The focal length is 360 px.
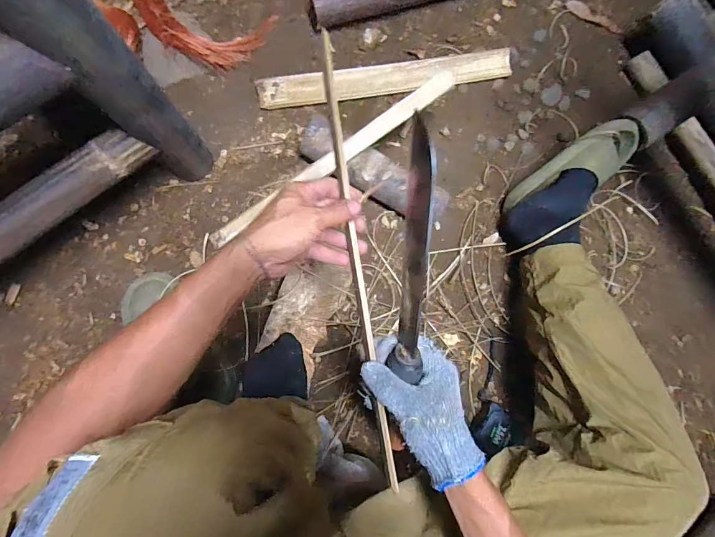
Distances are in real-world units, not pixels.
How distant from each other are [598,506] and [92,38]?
2.261ft

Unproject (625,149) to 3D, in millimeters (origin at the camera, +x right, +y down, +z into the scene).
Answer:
(458, -204, 612)

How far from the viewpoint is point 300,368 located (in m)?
0.553

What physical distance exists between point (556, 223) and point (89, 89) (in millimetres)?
665

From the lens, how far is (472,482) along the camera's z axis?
325 millimetres

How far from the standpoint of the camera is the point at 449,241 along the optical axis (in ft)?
2.190

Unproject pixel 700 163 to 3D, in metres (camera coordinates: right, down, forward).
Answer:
(0.662, -0.202, 0.690)

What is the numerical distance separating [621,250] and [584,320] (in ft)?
0.972

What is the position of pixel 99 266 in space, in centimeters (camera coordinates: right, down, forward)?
(-43.9, -0.4, 60.9)

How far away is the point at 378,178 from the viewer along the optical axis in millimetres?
613

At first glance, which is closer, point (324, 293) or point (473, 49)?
point (324, 293)

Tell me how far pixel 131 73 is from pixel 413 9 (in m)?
0.571

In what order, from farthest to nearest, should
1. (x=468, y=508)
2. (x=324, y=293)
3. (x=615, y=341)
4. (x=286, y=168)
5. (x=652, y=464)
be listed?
1. (x=286, y=168)
2. (x=324, y=293)
3. (x=615, y=341)
4. (x=652, y=464)
5. (x=468, y=508)

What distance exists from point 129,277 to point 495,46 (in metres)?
0.814

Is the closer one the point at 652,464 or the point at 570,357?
the point at 652,464

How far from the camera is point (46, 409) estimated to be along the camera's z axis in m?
0.243

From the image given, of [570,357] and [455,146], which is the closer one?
[570,357]

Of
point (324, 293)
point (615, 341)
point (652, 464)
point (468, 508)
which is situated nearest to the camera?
point (468, 508)

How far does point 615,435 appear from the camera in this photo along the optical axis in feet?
1.382

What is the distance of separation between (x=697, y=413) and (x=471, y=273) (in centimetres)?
50.5

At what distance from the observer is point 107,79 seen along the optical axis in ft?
1.183

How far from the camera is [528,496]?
0.412 metres

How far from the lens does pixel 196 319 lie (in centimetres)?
28.7
